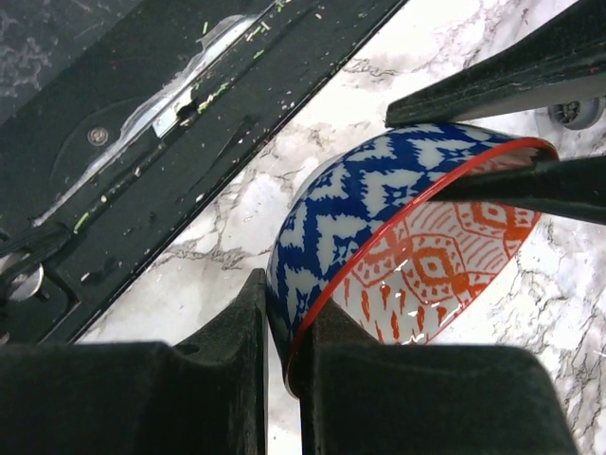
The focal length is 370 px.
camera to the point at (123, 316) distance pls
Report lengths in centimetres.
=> 23.4 cm.
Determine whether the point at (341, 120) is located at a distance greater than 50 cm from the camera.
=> No.
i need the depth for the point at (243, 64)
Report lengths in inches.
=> 10.3 in.
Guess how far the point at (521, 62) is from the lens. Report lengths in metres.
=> 0.091 m.
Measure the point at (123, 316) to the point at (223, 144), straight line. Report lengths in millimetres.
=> 129 mm.
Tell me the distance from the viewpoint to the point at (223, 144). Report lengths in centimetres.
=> 25.4 cm.
